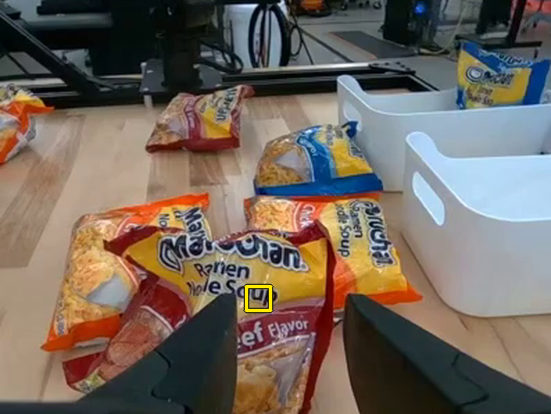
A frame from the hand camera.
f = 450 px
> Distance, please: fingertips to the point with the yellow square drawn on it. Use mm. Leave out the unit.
114
